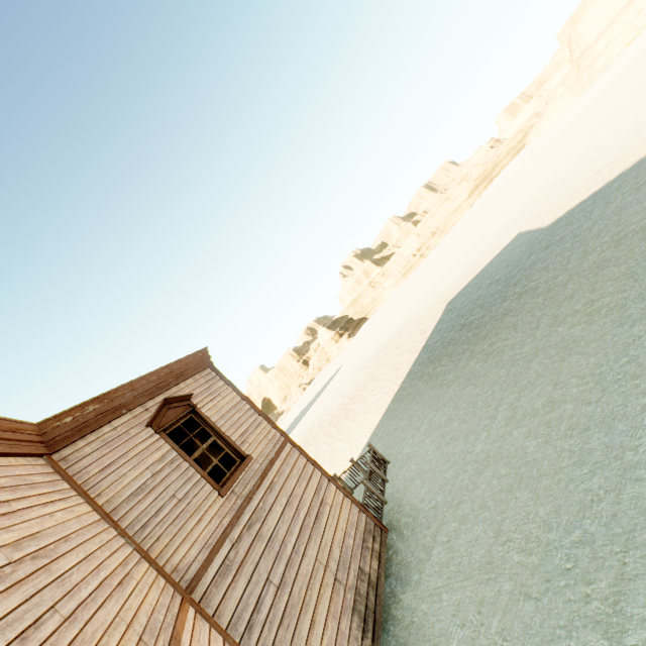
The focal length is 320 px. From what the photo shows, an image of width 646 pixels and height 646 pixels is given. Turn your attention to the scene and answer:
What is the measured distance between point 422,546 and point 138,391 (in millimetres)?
7053

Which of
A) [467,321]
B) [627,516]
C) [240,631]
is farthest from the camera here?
[467,321]

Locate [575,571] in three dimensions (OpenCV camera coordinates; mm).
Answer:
(3465, 3409, 4426)

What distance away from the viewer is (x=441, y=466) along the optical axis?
8914 millimetres

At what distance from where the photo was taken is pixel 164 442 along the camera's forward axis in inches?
251

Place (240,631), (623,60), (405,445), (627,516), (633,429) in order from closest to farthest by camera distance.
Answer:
(627,516) < (240,631) < (633,429) < (405,445) < (623,60)

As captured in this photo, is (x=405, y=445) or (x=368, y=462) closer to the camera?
(x=368, y=462)

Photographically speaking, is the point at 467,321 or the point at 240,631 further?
the point at 467,321

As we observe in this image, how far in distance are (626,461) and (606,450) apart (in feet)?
1.31

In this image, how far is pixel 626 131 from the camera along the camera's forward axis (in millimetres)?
18859

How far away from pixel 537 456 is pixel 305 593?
204 inches

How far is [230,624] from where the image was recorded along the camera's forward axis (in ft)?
15.9

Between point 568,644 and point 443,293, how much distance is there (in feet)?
87.1

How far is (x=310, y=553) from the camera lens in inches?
262

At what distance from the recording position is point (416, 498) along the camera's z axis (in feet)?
28.9

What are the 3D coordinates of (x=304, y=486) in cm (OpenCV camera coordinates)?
(-46, 403, 798)

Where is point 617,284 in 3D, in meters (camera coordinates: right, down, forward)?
(7.78, -1.03, 8.54)

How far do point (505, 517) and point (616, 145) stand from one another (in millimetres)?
22760

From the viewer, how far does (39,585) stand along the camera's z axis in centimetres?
272

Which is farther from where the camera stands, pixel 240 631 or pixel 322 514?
pixel 322 514

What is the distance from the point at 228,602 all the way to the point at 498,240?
92.8ft

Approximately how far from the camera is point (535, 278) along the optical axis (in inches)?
533

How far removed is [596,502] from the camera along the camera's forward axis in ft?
16.0
